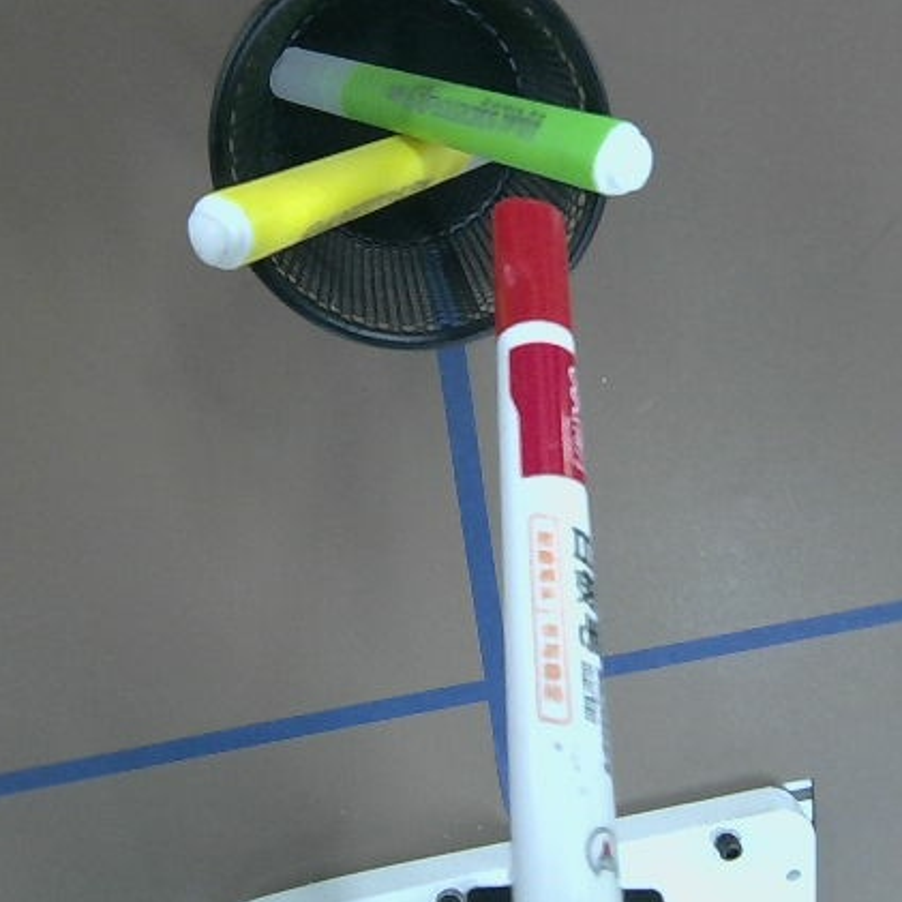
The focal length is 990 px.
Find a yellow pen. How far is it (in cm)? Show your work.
Location: (260, 217)
Edges: (320, 158), (346, 222)
Apparent span = sqrt((346 - 320)^2 + (222 - 158)^2) = 69 px
Physical span: about 1.5 cm
Depth = focal length * physical span / apparent span = 990 * 1.5 / 69 = 21.5 cm
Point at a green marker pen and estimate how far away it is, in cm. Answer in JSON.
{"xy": [603, 153], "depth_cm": 20.2}
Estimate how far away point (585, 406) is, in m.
0.353
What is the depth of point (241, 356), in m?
0.331
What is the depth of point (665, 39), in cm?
30.9
